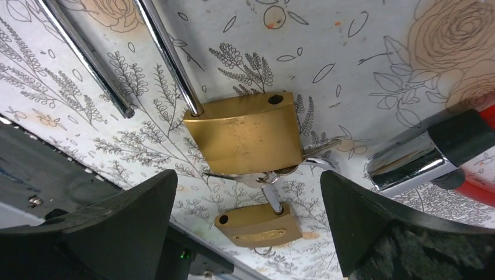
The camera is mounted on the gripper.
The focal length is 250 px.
If a depth image from this camera shows near things brighter, would the smaller padlock at 258,224 appear darker than the larger brass padlock at 245,131?
yes
Does a band rising from the image's bottom edge touch the smaller padlock at 258,224 before it touches the larger brass padlock at 245,131?
yes
